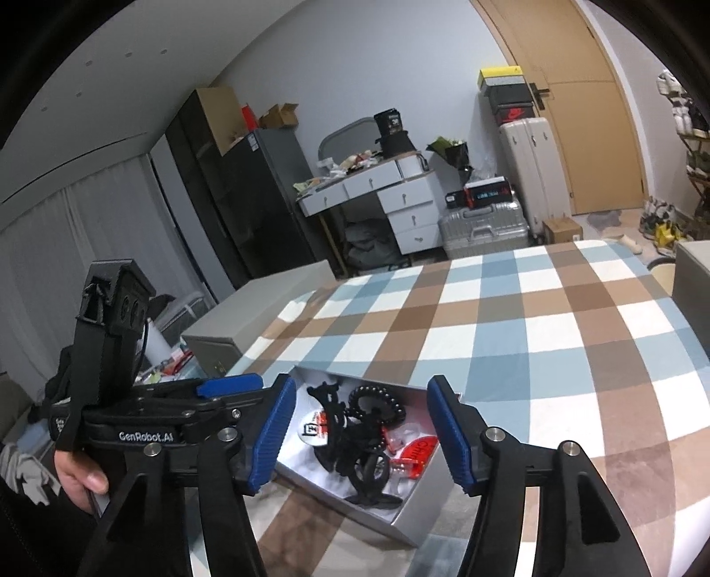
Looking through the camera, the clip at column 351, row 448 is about 17.7 centimeters away.
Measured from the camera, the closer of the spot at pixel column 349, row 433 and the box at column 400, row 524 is the box at column 400, row 524.
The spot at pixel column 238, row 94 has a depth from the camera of 193.1 centimeters.
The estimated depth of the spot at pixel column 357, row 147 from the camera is 185.9 centimeters.
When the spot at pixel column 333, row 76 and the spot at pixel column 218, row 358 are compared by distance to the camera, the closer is the spot at pixel column 218, row 358.
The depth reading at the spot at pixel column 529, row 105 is 100.5 centimeters.
